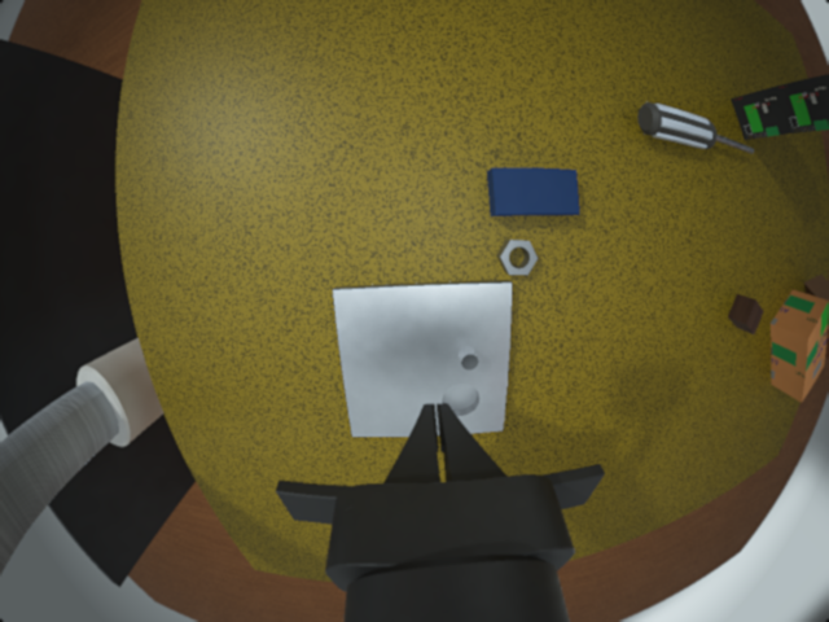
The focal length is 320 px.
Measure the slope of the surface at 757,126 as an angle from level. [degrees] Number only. 90
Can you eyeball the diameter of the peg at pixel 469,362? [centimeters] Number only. 1.0
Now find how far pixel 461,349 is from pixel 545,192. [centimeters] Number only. 10.1
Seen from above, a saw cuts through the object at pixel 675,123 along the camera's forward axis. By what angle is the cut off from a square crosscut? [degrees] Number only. 5
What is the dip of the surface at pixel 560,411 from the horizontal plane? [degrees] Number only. 0
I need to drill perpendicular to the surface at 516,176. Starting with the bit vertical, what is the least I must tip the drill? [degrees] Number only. 0
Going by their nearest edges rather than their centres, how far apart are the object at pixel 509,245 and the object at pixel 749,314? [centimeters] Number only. 21.2
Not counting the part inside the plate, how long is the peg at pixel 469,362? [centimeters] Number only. 1.3
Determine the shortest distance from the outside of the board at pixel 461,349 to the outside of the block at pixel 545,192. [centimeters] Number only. 3.7
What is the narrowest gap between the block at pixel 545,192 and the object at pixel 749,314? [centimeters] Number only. 19.5
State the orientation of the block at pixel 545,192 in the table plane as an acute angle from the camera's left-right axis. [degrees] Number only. 5
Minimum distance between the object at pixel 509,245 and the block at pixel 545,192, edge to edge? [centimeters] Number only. 1.3
